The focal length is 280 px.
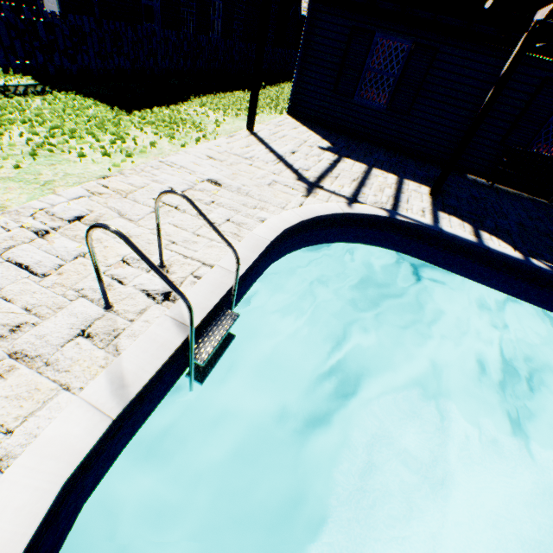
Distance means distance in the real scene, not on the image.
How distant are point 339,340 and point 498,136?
7.44 m

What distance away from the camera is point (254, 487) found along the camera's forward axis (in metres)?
3.75

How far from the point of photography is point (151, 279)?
278 cm

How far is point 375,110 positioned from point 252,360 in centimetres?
828

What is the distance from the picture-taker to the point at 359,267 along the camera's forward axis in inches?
230

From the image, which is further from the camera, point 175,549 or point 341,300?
point 341,300

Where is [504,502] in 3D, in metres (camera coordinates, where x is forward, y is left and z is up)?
(4.25, -3.50, -3.48)

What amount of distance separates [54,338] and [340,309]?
18.2 ft

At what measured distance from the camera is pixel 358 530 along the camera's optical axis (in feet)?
11.9

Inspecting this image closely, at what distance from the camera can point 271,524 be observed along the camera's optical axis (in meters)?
3.51

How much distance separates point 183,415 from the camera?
3451 mm

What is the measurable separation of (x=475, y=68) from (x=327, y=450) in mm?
9670

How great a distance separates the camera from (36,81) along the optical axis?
6793 millimetres

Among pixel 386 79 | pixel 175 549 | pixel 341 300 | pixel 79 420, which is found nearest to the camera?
pixel 79 420

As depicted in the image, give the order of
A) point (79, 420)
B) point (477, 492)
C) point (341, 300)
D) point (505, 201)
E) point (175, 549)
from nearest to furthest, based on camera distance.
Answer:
point (79, 420), point (175, 549), point (477, 492), point (341, 300), point (505, 201)

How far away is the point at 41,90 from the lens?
6289mm

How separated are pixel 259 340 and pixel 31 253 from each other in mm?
3788

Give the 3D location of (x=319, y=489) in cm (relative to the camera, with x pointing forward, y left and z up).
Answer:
(389, -60, -299)

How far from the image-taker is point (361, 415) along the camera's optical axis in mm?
4809

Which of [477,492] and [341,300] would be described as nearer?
[477,492]

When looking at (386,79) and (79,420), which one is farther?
(386,79)

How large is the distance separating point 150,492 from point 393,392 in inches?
167

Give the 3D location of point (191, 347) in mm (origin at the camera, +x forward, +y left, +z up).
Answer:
(2205, 679, -568)
